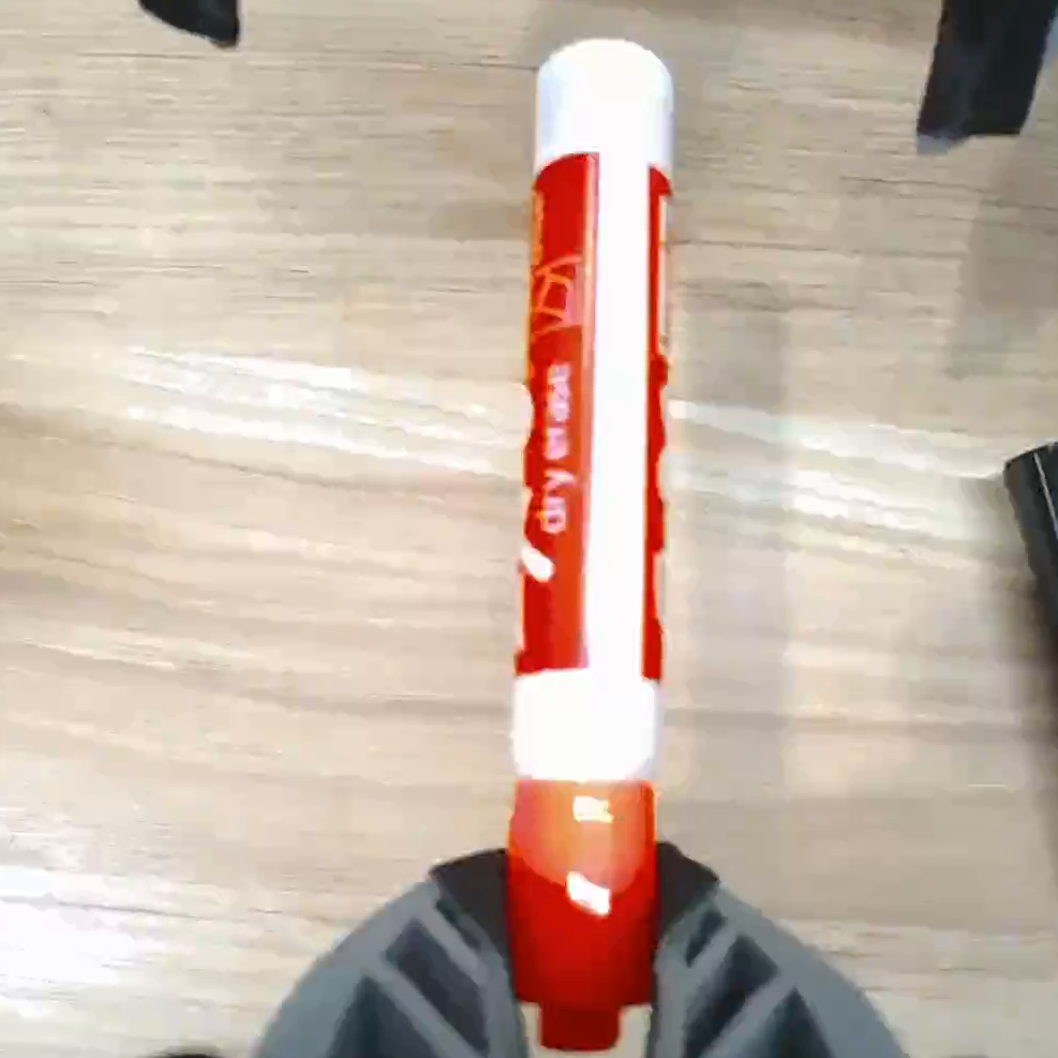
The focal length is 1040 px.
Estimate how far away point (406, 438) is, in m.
0.204
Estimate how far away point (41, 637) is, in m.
0.189
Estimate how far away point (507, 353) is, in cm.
21.0
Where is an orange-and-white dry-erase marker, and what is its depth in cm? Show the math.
Pixel: (605, 97)
Endpoints: (578, 1050), (599, 40)
Span in the image = √((599 − 578)² + (1050 − 40)²) = 1010 px
Real span ≈ 11.9 cm
Depth = focal length × real span / span in the image = 1040 × 11.9 / 1010 = 12.3 cm
